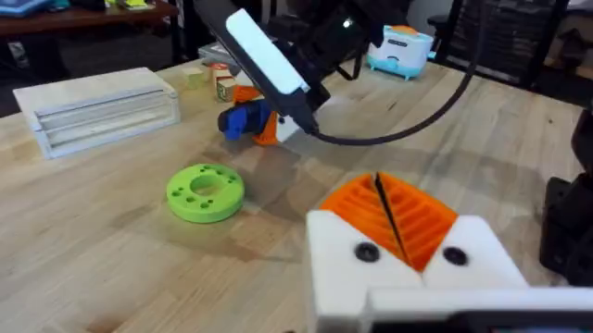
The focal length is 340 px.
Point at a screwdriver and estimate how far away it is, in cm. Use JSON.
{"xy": [246, 120], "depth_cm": 47.0}
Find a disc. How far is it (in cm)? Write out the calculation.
Location: (206, 191)
Edge pixels: (166, 193), (244, 193)
Size in pixels = 244 - 166 = 78 px
Physical size: about 8.7 cm
Distance = focal length * physical size / size in pixels = 340 * 8.7 / 78 = 37.9 cm
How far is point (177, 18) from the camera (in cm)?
261.5
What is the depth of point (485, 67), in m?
1.637
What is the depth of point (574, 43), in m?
1.563
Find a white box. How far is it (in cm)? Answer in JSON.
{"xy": [97, 108], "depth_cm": 46.9}
